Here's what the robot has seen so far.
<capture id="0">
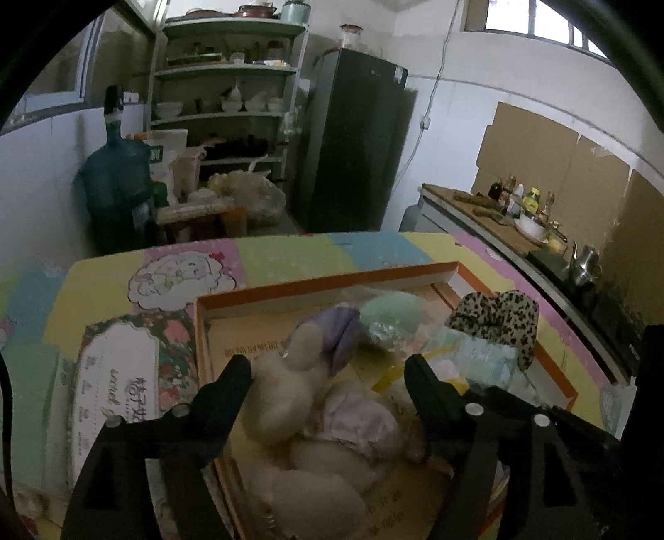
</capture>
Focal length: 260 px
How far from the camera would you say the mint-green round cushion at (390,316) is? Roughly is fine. 0.19 m
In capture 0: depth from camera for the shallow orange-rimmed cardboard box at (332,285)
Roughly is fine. 0.22 m
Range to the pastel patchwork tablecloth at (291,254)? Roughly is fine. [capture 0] 0.30 m
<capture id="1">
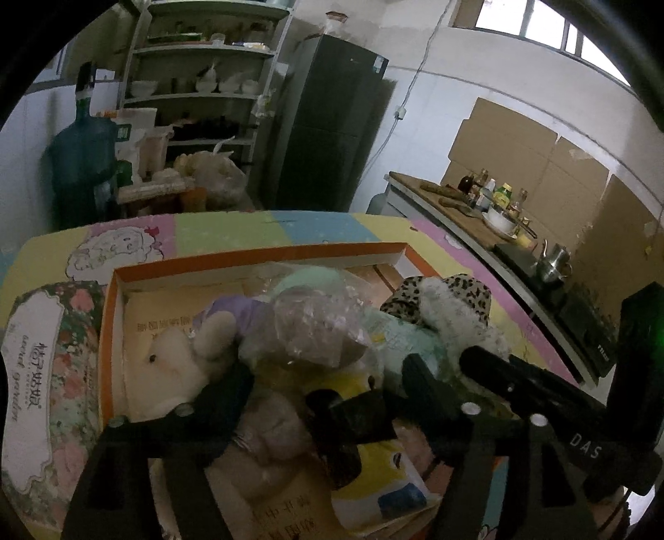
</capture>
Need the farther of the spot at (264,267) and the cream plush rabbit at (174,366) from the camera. the spot at (264,267)
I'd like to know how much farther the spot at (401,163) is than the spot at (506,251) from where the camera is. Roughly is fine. 0.92 m
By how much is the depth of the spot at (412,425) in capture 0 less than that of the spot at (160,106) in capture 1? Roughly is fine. 0.96 m
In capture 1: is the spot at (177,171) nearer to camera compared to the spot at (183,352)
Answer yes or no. no
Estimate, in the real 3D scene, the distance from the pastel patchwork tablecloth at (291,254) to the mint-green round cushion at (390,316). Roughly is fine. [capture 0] 0.16 m
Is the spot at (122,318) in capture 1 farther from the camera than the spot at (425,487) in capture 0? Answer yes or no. yes
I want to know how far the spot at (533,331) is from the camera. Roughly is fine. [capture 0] 0.19 m
